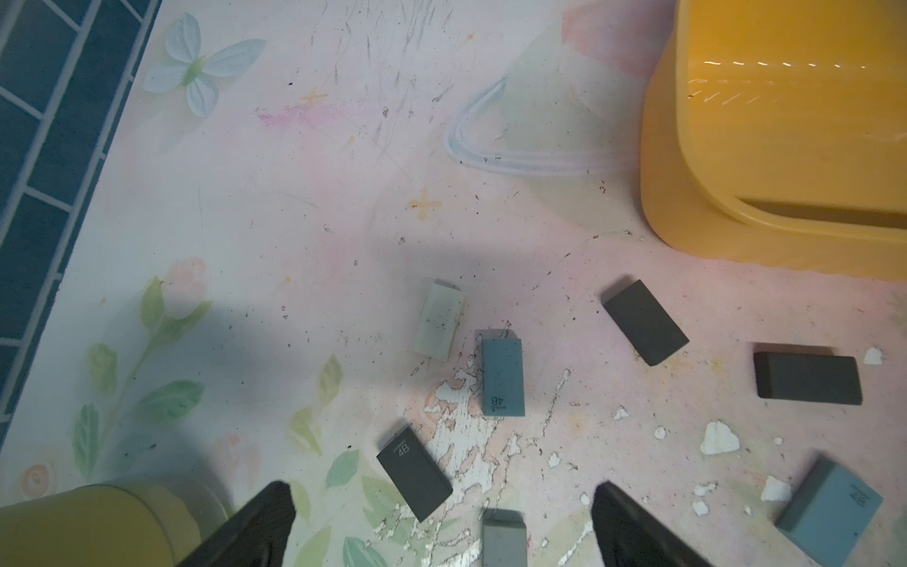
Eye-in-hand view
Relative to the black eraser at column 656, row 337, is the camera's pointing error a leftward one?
Yes
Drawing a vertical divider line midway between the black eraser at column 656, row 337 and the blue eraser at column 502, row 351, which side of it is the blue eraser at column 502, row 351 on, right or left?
Left
